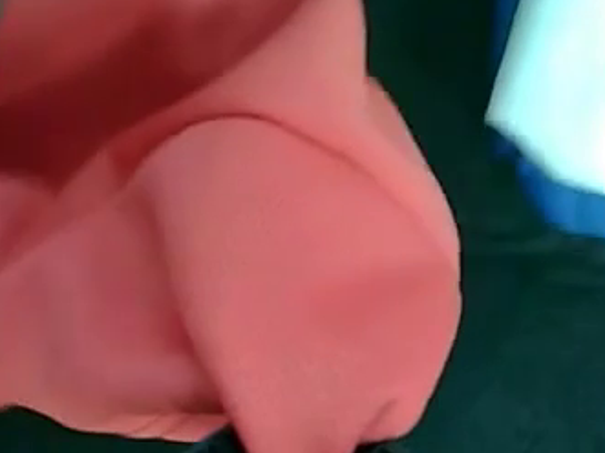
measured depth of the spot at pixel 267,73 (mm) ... 135
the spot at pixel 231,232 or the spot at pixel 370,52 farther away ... spot at pixel 370,52
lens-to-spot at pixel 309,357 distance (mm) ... 125
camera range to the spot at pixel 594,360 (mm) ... 230
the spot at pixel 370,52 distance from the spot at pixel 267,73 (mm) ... 104
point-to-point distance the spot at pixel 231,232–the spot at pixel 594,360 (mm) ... 146
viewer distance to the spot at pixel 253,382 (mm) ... 121
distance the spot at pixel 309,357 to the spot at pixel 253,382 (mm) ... 10
